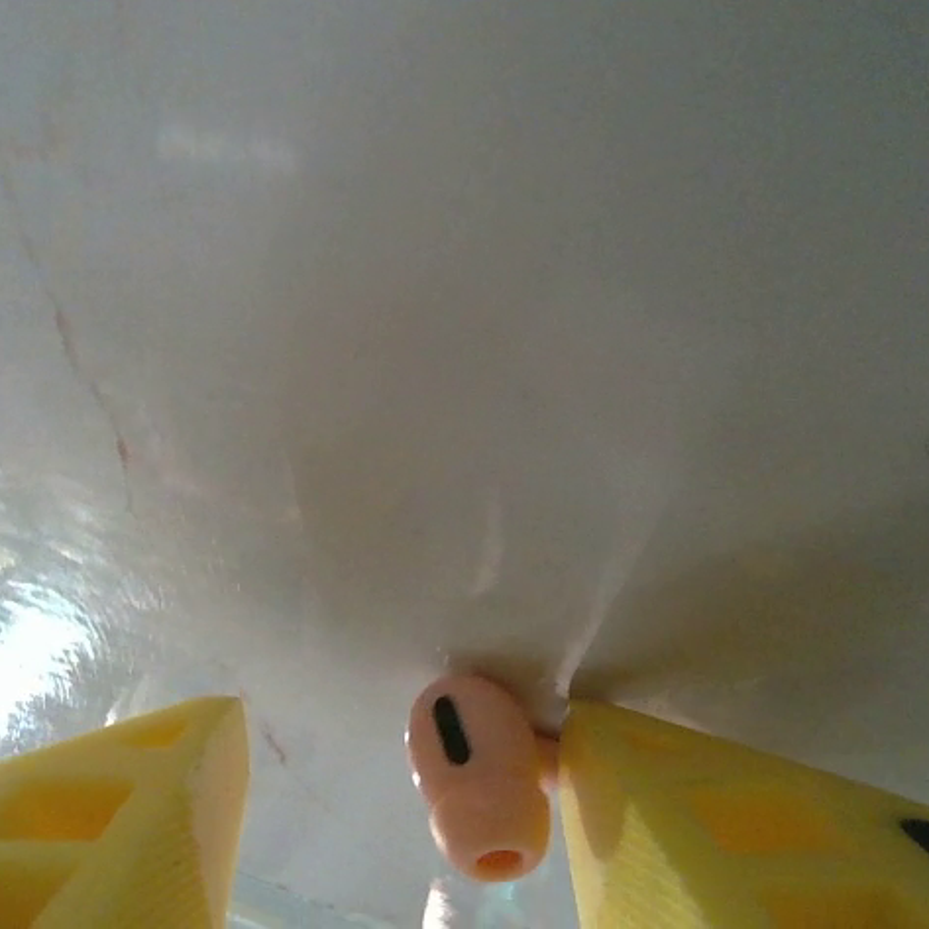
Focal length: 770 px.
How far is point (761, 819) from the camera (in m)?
0.070
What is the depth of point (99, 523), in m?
0.098
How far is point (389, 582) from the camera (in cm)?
8.6
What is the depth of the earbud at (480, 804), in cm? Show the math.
Actual span ≈ 2.2 cm
Opposite edges: (480, 676), (480, 878)
Span in the image = 878 − 676 = 202 px
Depth = focal length × actual span / span in the image = 770 × 2.2 / 202 = 8.4 cm
